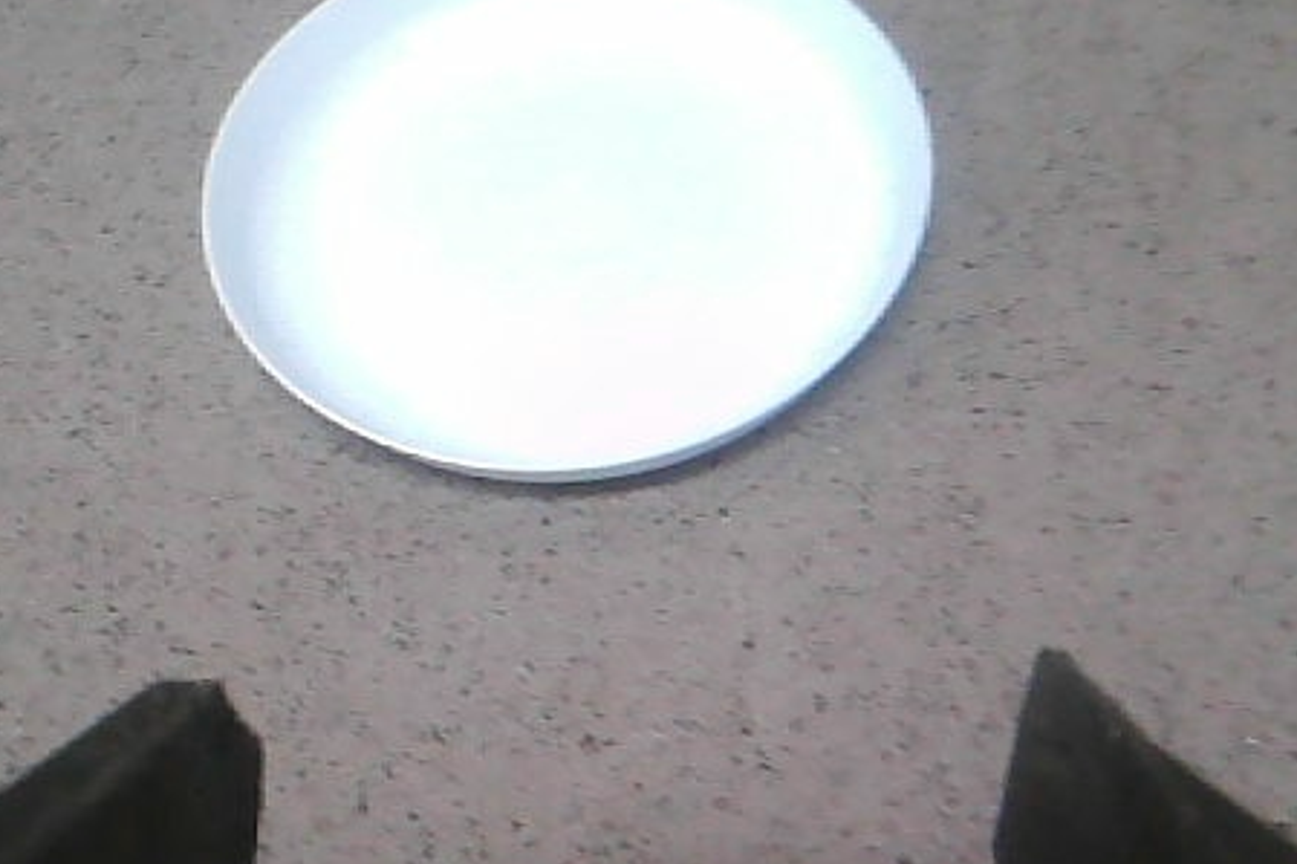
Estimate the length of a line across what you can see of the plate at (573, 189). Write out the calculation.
Physical span ≈ 18.3 cm
Edges: (203, 199), (931, 199)
Span in the image = 931 - 203 = 728 px
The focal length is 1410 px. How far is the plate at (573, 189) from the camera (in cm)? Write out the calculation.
Depth = focal length * physical span / span in the image = 1410 * 18.3 / 728 = 35.4 cm
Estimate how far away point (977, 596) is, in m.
0.308
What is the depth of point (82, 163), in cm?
40.1
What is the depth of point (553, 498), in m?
0.332
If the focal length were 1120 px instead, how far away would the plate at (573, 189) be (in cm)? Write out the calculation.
Depth = focal length * physical span / span in the image = 1120 * 18.3 / 728 = 28.2 cm
